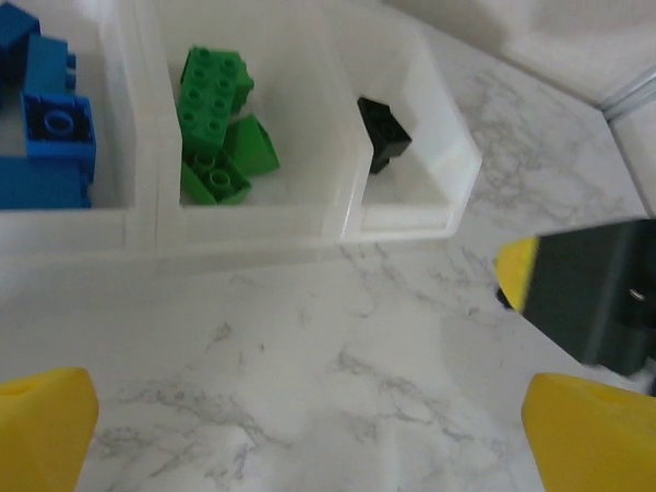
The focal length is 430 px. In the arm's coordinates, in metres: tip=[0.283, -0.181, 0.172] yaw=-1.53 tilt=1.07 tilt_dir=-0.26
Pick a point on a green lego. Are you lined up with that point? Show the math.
Green lego: pixel (247, 142)
Going straight down, the gripper lands at: (163, 440)
Error right in the image ~ 0.019 m
Error up in the image ~ 0.188 m
Image right, in the arm's axes = (cos(yaw), sin(yaw)) = (cos(-1.53), sin(-1.53)) = (0.041, -0.999)
Image up, in the arm's axes = (-sin(yaw), cos(yaw)) = (0.999, 0.041)
Move = error right * image right + error up * image up = 0.019 * (0.041, -0.999) + 0.188 * (0.999, 0.041) = (0.189, -0.011) m
New position = tip + move = (0.283, -0.181) + (0.189, -0.011) = (0.472, -0.192) m
Length of the move = sqrt(0.189**2 + (-0.011)**2) = 0.189 m
Lined up (within 0.02 m)? 0.189 >= 0.02, so no
